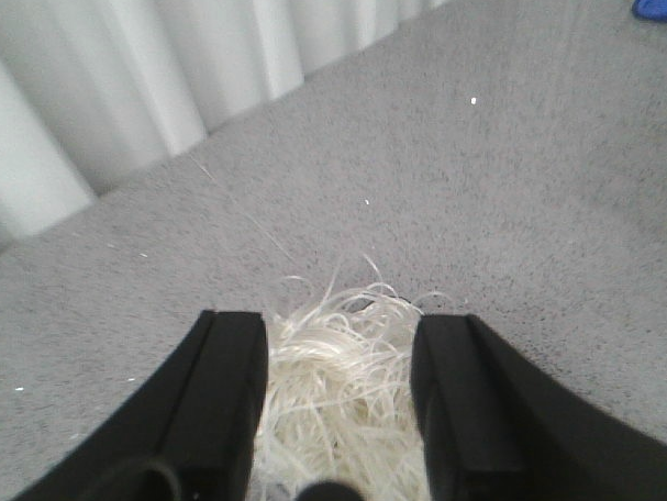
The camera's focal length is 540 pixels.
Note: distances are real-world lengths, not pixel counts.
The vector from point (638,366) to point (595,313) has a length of forty-six millimetres.
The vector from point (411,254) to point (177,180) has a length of two hundred fifty-four millimetres.
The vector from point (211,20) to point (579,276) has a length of four hundred eleven millimetres.
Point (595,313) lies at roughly four hundred eight millimetres from the camera.
